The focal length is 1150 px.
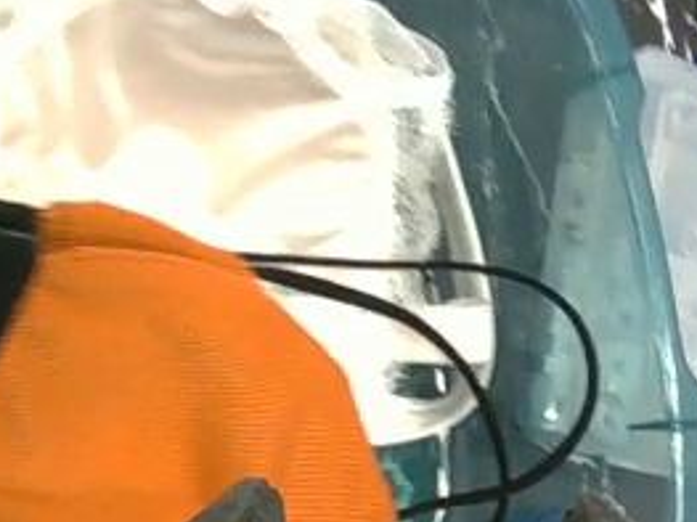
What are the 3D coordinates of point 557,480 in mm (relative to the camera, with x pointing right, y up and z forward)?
(63, -66, 336)

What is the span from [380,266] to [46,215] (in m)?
0.11

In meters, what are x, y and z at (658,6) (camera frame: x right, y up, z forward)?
(0.121, 0.098, 0.445)

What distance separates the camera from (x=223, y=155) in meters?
0.31

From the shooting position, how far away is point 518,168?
1.107 ft

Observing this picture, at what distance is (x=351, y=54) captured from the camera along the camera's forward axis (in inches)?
11.96

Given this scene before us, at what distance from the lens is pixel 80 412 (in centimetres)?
25.2

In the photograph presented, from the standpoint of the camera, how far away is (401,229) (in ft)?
1.10

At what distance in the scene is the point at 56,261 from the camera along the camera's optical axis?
24.1 cm

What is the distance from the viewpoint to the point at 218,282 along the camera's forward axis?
10.59 inches

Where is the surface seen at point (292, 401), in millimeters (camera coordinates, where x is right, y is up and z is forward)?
(-13, -36, 287)

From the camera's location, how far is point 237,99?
303 mm

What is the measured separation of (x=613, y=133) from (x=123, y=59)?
0.13 meters

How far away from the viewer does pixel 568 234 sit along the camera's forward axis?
1.077ft
